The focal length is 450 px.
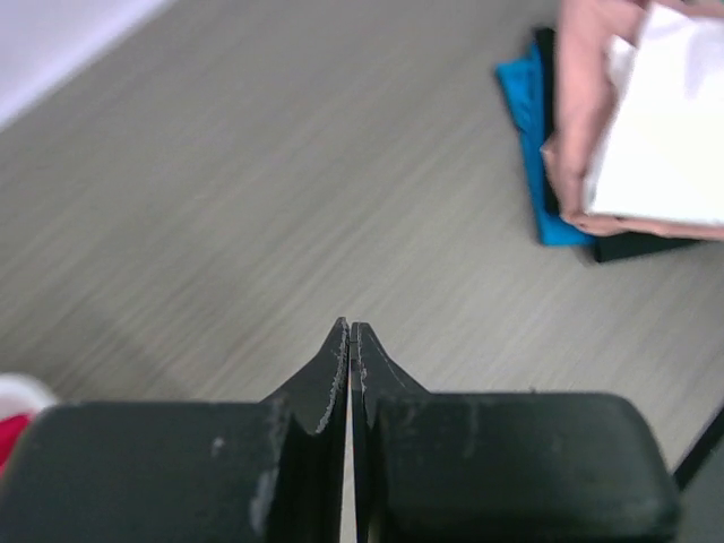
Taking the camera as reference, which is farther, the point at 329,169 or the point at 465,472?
the point at 329,169

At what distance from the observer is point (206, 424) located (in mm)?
33

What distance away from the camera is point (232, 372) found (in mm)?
409

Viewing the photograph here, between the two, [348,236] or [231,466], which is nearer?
[231,466]

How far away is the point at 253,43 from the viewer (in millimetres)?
465

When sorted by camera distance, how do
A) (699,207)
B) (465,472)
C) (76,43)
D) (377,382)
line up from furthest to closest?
(76,43)
(699,207)
(377,382)
(465,472)

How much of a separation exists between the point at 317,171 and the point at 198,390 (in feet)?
0.783

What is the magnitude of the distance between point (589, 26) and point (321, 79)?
10.79 inches

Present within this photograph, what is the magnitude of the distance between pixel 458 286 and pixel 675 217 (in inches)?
7.70

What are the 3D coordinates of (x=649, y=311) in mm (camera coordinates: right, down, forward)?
(295, 39, 452)

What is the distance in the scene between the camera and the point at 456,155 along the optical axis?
1.520 feet

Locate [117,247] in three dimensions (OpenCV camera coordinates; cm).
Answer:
(-23.4, -2.5, 41.9)

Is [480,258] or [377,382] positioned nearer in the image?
[377,382]

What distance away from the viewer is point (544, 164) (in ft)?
1.480

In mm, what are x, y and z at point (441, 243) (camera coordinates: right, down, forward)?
(79, -30, 446)

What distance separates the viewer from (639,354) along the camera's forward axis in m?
0.444

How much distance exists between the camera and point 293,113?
456 millimetres

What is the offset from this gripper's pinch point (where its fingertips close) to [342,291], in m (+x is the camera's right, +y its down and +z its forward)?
(-0.017, -0.002, 0.281)

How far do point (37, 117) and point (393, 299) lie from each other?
1.293ft

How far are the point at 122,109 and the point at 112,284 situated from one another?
17.8 cm

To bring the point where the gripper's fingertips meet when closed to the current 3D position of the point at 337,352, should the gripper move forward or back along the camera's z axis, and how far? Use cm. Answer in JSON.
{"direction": "back", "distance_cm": 3.8}

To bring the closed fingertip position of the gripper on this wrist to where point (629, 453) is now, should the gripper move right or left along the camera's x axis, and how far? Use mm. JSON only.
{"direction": "right", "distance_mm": 23}

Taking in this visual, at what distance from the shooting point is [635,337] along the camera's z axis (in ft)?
1.464

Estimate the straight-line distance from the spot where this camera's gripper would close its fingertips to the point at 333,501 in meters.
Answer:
0.089

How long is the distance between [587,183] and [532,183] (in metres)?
0.070

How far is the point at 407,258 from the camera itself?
441mm

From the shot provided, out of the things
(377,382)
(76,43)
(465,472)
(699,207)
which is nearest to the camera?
(465,472)
